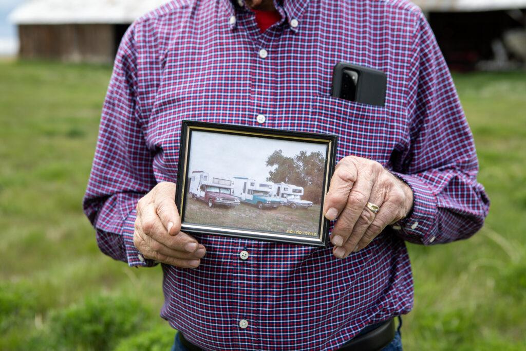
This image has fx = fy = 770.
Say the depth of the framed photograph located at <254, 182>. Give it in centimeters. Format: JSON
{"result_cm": 99}
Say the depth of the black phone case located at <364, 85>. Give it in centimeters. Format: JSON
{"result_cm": 113}
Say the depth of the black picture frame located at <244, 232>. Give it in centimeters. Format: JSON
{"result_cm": 99}
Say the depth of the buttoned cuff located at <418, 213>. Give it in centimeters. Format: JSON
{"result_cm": 108}
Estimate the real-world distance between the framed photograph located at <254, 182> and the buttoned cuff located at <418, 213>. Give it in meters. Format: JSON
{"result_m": 0.25}
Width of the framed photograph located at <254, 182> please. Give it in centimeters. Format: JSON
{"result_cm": 19}
